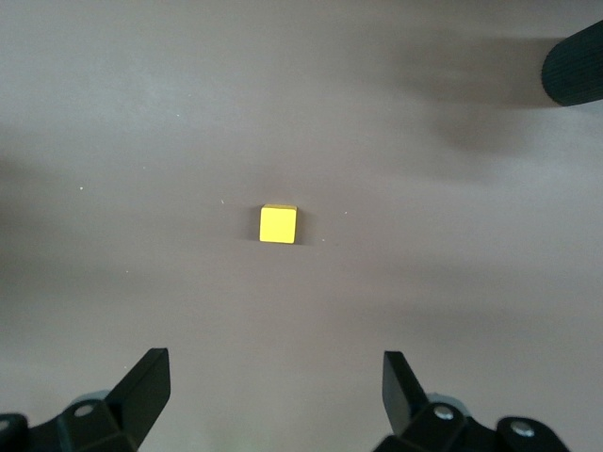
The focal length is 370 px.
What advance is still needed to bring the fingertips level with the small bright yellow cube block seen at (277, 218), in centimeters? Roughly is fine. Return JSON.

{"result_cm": 36}

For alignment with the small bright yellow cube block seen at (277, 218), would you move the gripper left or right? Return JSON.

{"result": "left"}

